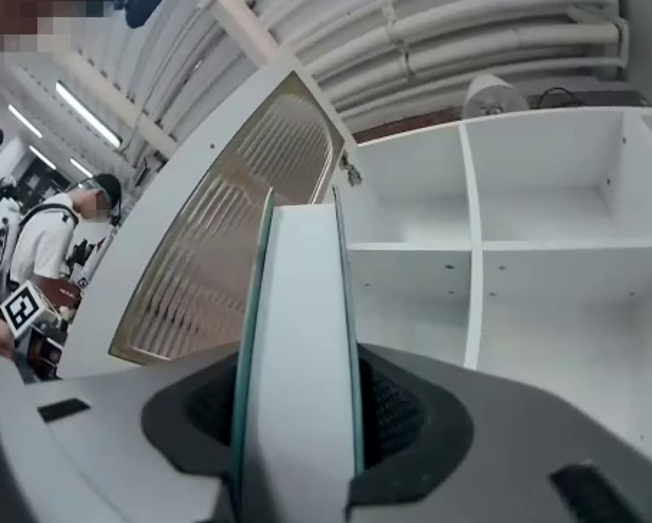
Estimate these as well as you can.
Operator: Please compare the surface at (127, 256) and the surface at (490, 223) and say which is nearer to the camera.
Robot: The surface at (127, 256)
Operator: Given 4 meters, is the surface at (187, 107) nearer the camera than that?
Robot: Yep
Operator: Of the surface at (140, 188) and the surface at (208, 81), which lies nearer to the camera?
Robot: The surface at (208, 81)
Operator: Of the surface at (203, 102) and the surface at (388, 68), which lies nearer to the camera?
Robot: The surface at (388, 68)
Operator: Compute the norm of the vector from the surface at (140, 188) to the surface at (490, 223).
Robot: 4.85 meters
Operator: Please estimate how far the surface at (187, 107) lies from the surface at (388, 68).
Robot: 2.10 meters
